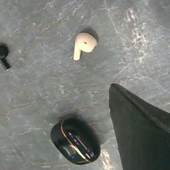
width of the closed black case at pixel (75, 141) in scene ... 4 centimetres.
